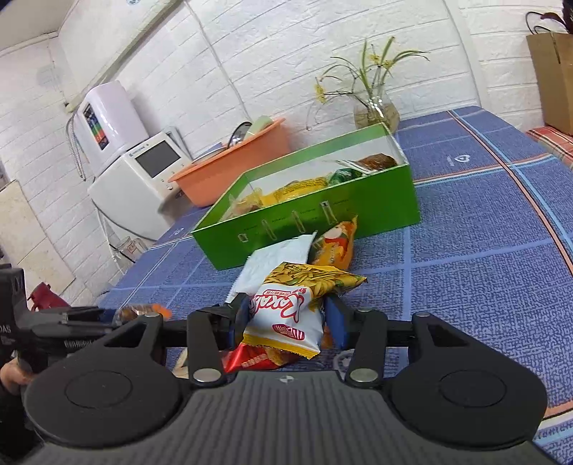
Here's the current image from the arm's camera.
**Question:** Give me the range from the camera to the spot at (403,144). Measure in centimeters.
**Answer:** 45.9

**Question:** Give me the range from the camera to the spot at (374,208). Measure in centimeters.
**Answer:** 25.7

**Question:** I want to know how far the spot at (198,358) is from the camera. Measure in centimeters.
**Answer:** 6.2

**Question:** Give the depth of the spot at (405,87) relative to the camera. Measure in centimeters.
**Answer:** 55.8

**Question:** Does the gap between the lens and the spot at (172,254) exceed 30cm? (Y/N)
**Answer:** Y

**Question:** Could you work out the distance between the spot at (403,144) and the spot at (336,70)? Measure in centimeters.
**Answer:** 28.8

